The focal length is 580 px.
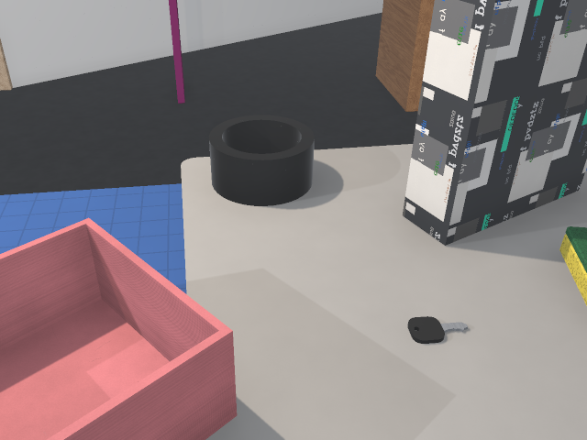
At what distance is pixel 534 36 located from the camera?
41.9 centimetres

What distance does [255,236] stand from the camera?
1.624 feet

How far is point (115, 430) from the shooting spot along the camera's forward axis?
0.879 feet

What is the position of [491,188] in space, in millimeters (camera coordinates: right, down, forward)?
(166, -27, 485)

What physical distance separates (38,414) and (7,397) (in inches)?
1.02

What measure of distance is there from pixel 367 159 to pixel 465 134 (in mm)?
192

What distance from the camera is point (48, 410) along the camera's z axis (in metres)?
0.34

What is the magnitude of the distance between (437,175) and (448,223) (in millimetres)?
41

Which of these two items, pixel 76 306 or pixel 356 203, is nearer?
pixel 76 306

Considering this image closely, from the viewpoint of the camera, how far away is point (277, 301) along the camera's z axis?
427mm

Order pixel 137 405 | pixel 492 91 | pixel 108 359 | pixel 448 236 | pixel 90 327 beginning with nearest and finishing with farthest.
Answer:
1. pixel 137 405
2. pixel 108 359
3. pixel 90 327
4. pixel 492 91
5. pixel 448 236

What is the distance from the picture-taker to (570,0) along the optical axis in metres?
0.42

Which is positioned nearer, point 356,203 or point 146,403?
point 146,403

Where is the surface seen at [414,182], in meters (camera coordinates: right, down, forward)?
(0.105, -0.032, 0.501)

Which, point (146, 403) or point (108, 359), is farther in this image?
point (108, 359)

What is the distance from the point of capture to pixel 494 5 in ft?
1.25

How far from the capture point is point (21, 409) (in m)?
0.34

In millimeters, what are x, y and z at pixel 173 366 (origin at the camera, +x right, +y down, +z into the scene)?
(-58, 71, 282)

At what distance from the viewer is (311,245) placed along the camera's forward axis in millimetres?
487

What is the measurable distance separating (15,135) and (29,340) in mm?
2492

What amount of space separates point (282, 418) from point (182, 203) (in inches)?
10.26

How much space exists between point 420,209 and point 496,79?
130 mm

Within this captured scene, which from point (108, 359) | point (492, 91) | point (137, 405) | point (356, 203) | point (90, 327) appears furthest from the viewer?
point (356, 203)
